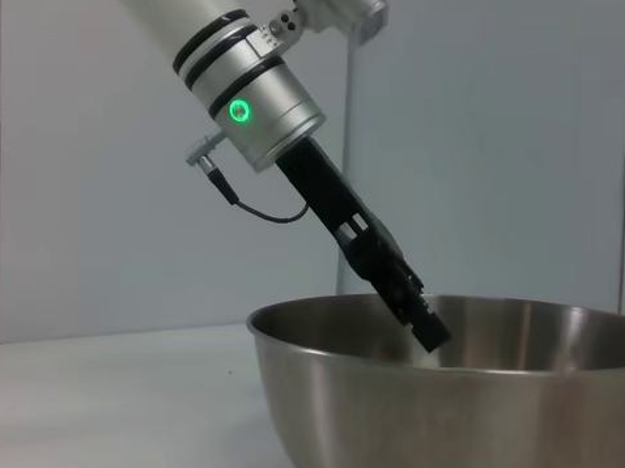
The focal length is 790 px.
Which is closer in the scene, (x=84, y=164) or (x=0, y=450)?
(x=0, y=450)

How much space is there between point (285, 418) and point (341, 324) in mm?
138

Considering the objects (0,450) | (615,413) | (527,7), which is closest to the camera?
(615,413)

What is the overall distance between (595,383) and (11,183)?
2.028 ft

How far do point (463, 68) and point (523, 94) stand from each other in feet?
0.275

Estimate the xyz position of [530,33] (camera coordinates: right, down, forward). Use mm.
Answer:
(213, -197, 776)

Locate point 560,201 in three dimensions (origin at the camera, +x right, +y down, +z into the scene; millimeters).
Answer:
(239, -31, 759)

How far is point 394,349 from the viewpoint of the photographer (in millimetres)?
536

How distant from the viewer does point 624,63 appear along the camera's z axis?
0.702m

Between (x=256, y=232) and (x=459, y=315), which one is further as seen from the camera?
(x=256, y=232)

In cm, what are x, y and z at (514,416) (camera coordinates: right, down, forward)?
(8.5, 7.7, 33.1)

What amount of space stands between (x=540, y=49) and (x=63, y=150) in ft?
1.573

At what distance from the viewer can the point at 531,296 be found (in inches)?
31.08

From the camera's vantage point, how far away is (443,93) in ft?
2.834

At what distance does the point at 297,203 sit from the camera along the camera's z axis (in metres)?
0.947

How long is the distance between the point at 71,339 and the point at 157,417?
28.2 centimetres

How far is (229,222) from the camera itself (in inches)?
35.51

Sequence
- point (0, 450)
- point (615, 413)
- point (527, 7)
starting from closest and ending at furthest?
point (615, 413) → point (0, 450) → point (527, 7)

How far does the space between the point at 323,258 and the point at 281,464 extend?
0.501m

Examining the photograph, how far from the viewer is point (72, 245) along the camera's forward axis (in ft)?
2.681

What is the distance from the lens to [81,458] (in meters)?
0.491

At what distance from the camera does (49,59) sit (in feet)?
2.573

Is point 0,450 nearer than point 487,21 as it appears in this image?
Yes
